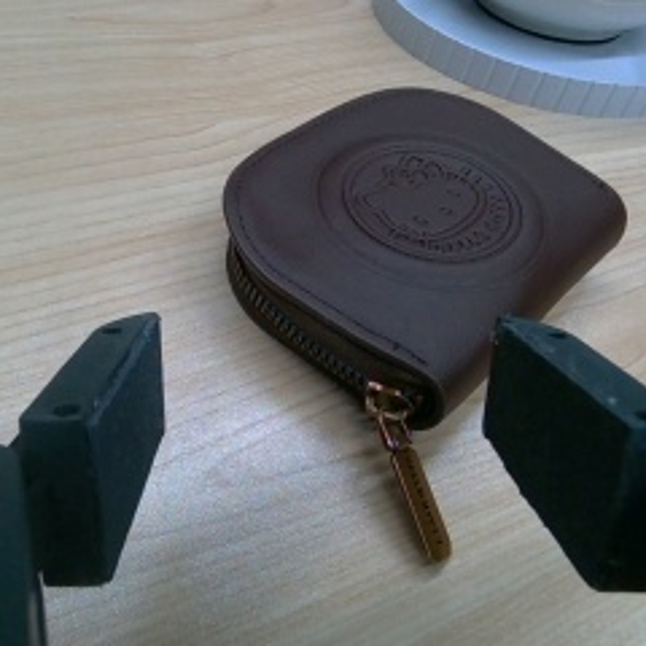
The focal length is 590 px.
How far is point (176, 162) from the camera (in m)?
0.202
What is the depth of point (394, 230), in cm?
15.1
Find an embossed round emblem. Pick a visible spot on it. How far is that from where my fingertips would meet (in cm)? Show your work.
Where the fingertips would meet: pixel (319, 362), depth ≈ 11.4 cm
Embossed round emblem: pixel (429, 200), depth ≈ 15.9 cm
Ahead = object depth − fingertip depth = 15.9 − 11.4 = 4.5 cm
Right of the fingertips ≈ 3.4 cm
Down from the fingertips ≈ -4.1 cm
Total distance = √(ahead² + right² + down²) = √(4.5² + 3.4² + (-4.1)²) = 7.0 cm
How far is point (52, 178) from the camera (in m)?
0.189
